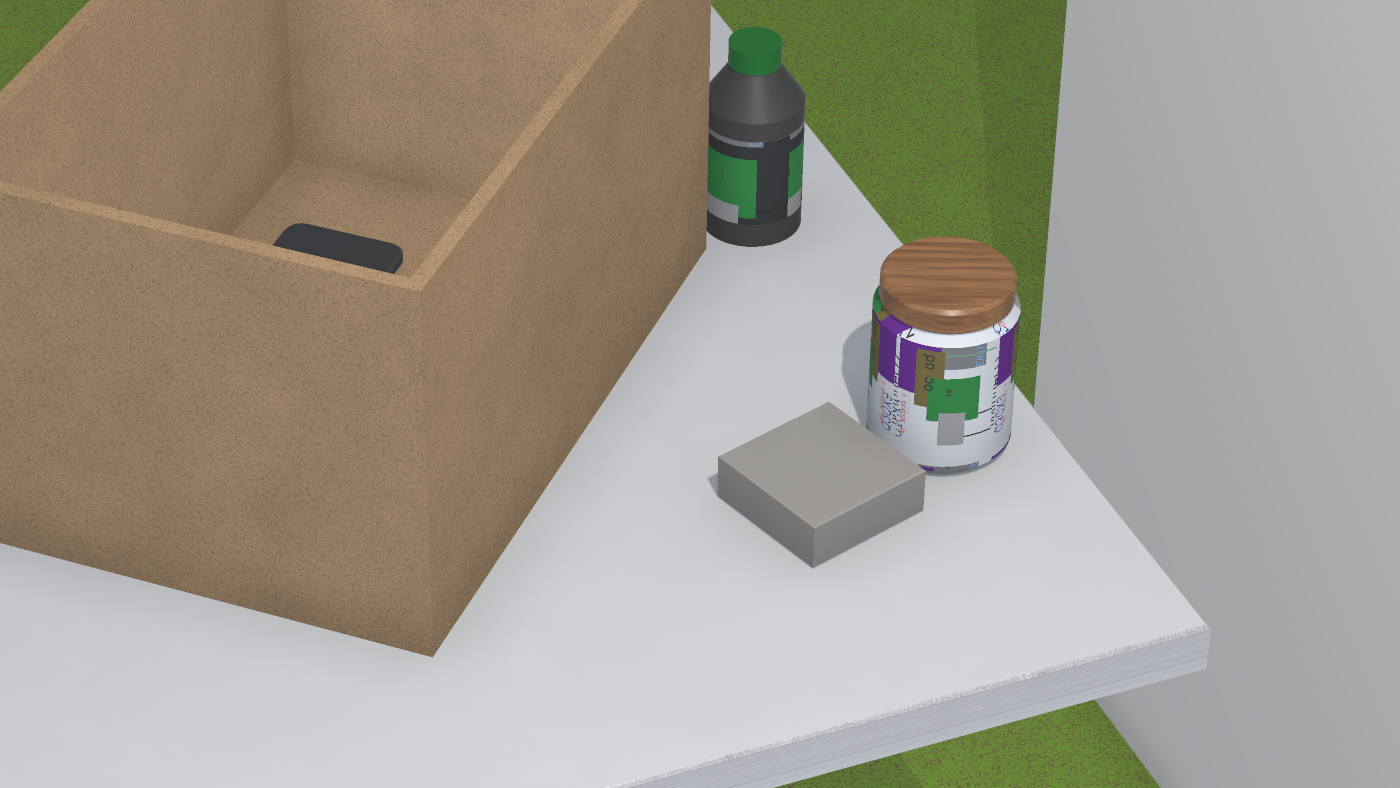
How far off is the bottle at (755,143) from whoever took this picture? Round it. 2.2 meters.
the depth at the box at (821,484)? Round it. 2.0 meters.
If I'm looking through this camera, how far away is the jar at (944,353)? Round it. 2.0 meters.
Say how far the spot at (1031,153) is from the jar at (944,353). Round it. 1.4 meters.
